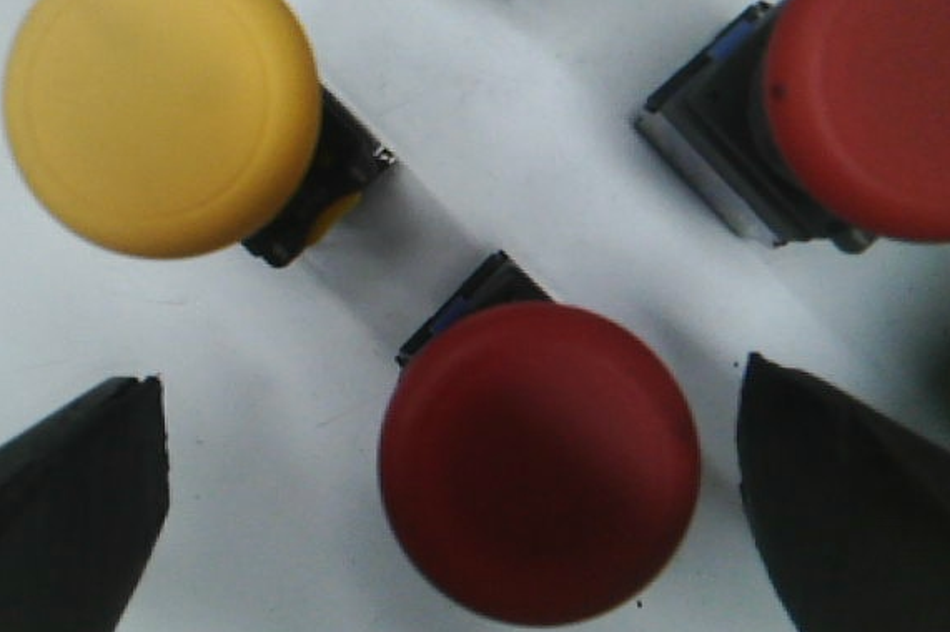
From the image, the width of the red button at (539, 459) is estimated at 38 millimeters.
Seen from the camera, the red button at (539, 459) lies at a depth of 97 millimeters.
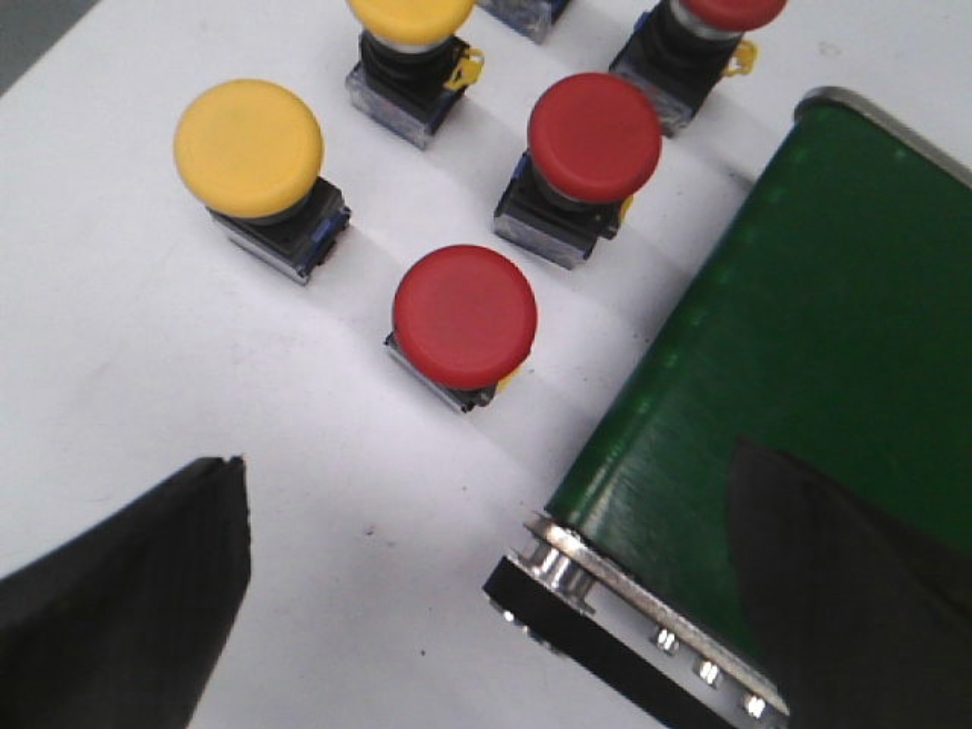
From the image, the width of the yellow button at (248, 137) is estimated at 38 millimeters.
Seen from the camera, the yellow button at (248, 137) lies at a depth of 198 millimeters.
